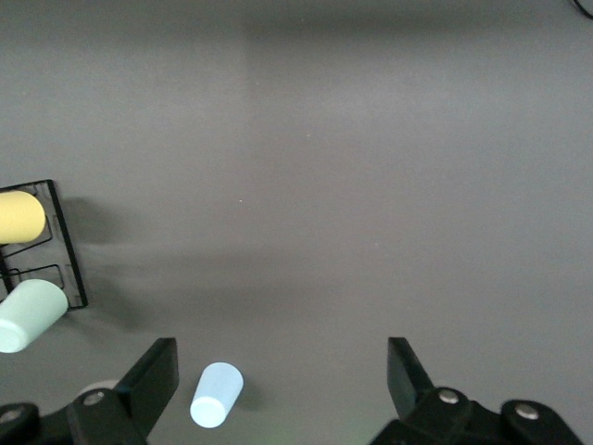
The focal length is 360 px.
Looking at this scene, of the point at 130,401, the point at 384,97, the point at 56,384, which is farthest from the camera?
the point at 56,384

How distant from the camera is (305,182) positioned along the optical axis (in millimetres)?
561

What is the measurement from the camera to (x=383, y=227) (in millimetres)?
569

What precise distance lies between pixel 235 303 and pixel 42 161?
1.290ft

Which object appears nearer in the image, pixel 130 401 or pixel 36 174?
pixel 130 401

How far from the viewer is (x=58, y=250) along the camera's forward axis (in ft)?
2.006

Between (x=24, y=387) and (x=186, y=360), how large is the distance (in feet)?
1.069

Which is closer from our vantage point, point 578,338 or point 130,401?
point 130,401

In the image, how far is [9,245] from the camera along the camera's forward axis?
2.008 feet

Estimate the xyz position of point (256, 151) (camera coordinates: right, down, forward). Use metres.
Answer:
(-0.066, -0.112, 0.555)

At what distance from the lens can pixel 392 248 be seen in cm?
57.6

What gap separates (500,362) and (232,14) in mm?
705

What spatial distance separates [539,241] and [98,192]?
28.06 inches

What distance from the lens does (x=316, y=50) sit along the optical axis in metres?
0.520

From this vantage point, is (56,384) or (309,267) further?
(56,384)

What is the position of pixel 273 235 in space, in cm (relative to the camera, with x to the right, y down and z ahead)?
(-4.1, 1.9, 58.3)

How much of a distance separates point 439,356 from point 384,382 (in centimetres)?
10.5

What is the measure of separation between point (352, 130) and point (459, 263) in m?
0.273

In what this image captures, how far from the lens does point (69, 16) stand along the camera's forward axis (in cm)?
53.0

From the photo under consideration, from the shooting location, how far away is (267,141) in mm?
551

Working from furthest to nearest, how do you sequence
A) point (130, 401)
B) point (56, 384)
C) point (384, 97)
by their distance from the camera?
point (56, 384) → point (384, 97) → point (130, 401)

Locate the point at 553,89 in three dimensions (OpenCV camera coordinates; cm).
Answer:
(36.7, -19.4, 51.2)

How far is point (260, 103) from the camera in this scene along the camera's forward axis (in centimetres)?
54.0
